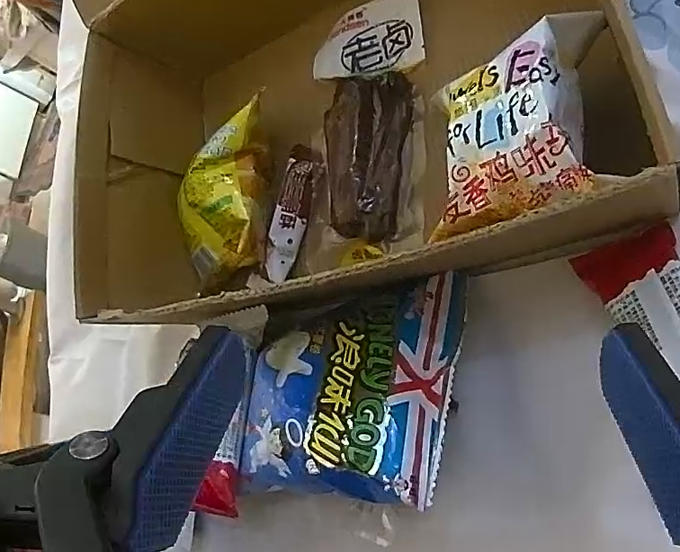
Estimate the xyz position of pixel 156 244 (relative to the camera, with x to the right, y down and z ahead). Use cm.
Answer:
(-11.2, -1.6, 32.6)

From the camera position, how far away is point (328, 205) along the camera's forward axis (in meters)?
0.29

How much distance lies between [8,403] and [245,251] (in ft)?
5.12

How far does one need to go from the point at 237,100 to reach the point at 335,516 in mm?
264

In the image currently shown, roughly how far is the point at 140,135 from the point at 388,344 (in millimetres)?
212

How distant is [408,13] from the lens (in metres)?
0.27

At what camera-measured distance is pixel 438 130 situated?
10.35 inches

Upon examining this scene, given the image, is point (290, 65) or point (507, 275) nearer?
point (507, 275)

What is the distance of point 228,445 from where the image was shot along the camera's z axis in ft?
0.75

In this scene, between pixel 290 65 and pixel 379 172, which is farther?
pixel 290 65

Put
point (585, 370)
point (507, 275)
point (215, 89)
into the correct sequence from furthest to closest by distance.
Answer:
point (215, 89), point (507, 275), point (585, 370)

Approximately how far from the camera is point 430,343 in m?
0.22

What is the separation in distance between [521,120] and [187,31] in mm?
239

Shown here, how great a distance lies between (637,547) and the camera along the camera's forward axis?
0.17 m

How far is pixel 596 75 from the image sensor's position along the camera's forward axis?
209mm

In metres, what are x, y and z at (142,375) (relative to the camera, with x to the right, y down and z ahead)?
(-0.141, 0.074, 0.375)

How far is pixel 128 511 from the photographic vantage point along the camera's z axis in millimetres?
73

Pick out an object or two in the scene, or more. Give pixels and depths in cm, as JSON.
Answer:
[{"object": "white-and-orange bag", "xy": [517, 146], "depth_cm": 17.6}, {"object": "cardboard box", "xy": [148, 164], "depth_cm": 32.9}, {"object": "long red-and-white stick pack", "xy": [670, 317], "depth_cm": 16.7}, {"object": "Union Jack", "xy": [355, 407], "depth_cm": 20.8}, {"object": "yellow bag", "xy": [220, 200], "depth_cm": 28.8}, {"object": "slim brown bar", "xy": [292, 209], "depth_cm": 30.4}]
